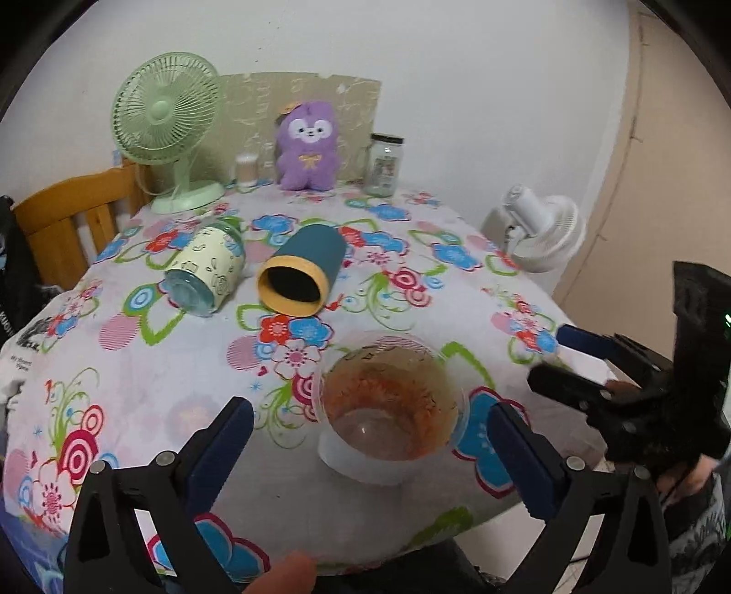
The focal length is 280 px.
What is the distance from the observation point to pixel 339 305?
0.924 ft

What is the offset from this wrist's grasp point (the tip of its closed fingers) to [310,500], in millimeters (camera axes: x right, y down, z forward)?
(-35, 75, 12)

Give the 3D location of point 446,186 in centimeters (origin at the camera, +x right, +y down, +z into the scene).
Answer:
(23.3, -39.6, 75.7)

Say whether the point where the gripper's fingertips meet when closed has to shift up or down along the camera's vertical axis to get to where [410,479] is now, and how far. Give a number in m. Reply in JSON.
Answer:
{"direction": "down", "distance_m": 0.070}

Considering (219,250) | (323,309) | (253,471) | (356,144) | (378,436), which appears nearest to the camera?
(253,471)

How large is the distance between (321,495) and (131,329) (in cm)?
24.2

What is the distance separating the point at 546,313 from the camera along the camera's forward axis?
1.091 ft

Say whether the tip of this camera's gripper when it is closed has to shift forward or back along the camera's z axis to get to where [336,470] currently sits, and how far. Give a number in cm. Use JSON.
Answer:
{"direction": "forward", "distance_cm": 2.8}

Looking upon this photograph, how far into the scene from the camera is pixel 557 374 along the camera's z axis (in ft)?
0.42

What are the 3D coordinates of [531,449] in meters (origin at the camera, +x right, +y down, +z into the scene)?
(0.053, 0.043, 0.073)

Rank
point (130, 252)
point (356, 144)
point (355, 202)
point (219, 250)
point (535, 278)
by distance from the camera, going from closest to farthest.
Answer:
1. point (219, 250)
2. point (130, 252)
3. point (355, 202)
4. point (356, 144)
5. point (535, 278)

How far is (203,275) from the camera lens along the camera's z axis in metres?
0.21

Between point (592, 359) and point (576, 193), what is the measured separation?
1050 millimetres

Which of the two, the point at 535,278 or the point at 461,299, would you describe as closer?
the point at 461,299

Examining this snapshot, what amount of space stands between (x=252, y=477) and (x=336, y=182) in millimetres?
659

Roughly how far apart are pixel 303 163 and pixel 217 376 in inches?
19.26

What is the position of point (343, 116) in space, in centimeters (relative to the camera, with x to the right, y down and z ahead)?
(-6.1, -49.0, 55.2)

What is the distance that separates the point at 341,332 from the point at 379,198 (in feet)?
1.40

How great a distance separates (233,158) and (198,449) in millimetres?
692

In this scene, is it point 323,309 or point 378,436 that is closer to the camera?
point 378,436

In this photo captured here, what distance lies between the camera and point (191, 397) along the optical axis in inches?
7.00

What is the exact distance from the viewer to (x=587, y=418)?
0.353 ft

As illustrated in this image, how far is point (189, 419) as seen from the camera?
16.4cm

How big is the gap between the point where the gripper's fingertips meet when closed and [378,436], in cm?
7.0

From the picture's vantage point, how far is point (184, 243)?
13.46 inches

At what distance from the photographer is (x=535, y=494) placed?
0.207 feet

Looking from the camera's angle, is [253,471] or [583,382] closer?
[583,382]
